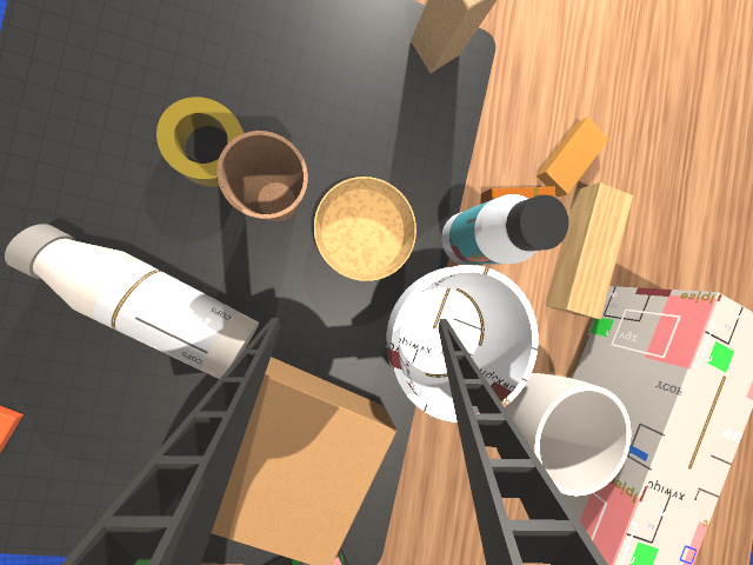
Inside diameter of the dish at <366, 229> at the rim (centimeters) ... 7
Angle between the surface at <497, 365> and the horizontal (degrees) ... 75
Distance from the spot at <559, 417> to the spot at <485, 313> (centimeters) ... 10
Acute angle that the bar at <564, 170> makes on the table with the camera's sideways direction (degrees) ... 51
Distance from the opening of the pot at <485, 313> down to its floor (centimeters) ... 5
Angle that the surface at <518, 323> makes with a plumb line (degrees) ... 6
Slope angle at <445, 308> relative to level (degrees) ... 0
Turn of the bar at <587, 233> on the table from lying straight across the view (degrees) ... 74
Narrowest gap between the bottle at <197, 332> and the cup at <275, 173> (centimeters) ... 6
